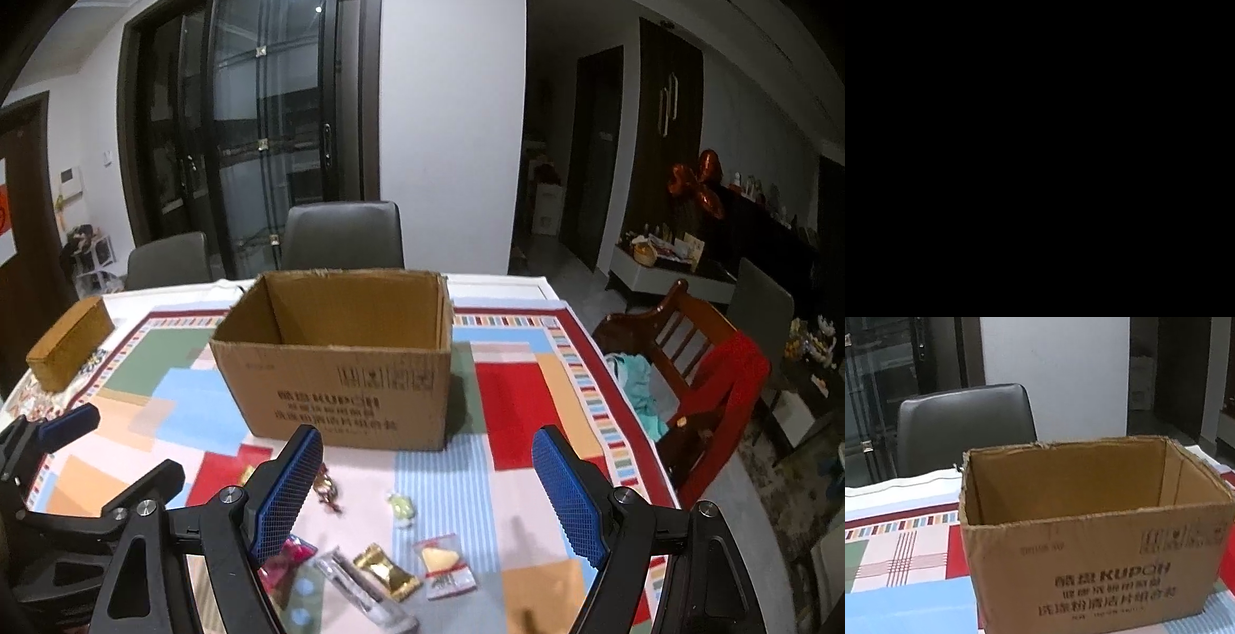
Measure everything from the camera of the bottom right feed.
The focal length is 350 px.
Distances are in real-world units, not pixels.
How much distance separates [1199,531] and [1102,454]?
0.495 feet

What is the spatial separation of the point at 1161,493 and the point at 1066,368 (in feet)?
3.52

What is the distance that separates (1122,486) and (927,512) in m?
0.33

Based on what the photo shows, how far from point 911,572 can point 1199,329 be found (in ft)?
9.71

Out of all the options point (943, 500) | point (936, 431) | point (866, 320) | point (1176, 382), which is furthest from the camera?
point (1176, 382)

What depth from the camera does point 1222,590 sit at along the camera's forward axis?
362 millimetres

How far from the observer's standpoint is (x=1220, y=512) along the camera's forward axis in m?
0.26

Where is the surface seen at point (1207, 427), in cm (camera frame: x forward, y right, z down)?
(263.5, 135.4, -44.6)

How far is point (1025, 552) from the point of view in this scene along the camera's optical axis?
255 millimetres

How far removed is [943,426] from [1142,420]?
276.7 centimetres

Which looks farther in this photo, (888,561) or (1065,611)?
(888,561)

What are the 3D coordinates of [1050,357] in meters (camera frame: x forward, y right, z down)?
(1.355, 0.036, -0.481)

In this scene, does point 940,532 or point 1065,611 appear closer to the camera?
point 1065,611

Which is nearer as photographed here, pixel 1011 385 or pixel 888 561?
pixel 888 561

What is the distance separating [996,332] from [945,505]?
93.0cm

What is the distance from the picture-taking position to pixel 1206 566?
291 millimetres

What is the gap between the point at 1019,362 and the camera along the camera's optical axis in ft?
4.42

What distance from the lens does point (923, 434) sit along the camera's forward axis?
92.8 centimetres

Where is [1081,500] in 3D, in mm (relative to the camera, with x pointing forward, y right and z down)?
(410, 49, 29)

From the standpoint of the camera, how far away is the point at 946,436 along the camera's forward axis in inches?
36.80

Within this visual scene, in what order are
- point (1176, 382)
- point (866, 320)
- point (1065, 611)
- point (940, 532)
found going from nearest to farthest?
point (1065, 611) < point (940, 532) < point (866, 320) < point (1176, 382)

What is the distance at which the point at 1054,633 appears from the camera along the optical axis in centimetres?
30.8

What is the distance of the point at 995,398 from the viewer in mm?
947
